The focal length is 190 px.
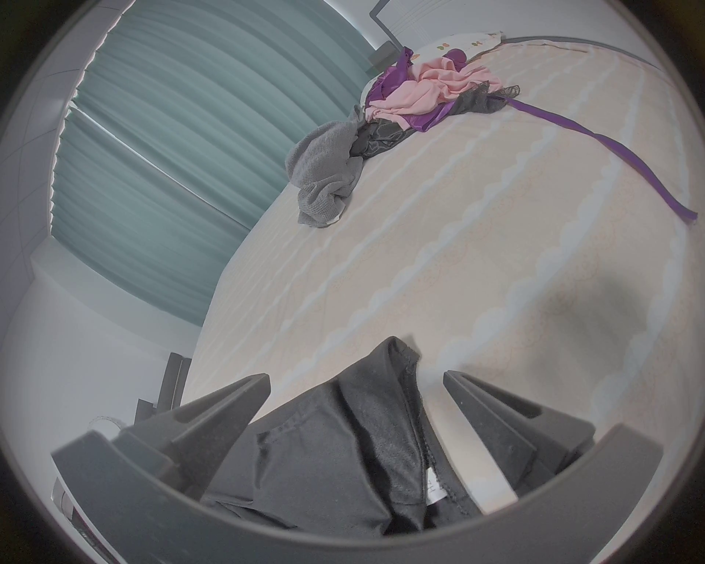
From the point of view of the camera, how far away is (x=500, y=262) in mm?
109

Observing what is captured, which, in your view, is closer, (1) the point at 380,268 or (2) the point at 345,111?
(1) the point at 380,268

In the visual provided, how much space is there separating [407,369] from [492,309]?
0.219ft

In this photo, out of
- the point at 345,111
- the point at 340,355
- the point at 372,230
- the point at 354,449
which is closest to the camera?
the point at 354,449

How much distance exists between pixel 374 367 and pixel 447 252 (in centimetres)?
10.3

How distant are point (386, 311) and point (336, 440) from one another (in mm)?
106

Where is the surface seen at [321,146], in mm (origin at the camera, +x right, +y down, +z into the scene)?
(-54, -243, 294)

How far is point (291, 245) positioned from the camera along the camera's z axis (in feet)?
1.291

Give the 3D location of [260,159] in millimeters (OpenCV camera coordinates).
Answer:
(-668, -891, 1161)

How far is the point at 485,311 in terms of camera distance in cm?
10.4

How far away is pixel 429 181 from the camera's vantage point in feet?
0.638

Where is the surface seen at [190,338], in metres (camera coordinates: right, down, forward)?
(-1.993, 0.697, 1.855)

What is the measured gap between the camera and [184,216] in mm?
1227

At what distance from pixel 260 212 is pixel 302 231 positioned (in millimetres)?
1311

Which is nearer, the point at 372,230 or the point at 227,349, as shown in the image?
the point at 372,230

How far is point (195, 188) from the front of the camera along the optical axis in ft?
3.689

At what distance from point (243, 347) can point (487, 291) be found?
0.389 metres

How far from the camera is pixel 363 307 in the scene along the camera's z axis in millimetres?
176

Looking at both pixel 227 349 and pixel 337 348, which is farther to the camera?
pixel 227 349

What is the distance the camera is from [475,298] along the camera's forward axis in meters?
0.111

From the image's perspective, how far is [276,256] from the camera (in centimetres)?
43.1

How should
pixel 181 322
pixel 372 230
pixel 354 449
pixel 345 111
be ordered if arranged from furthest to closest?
pixel 181 322 > pixel 345 111 > pixel 372 230 > pixel 354 449
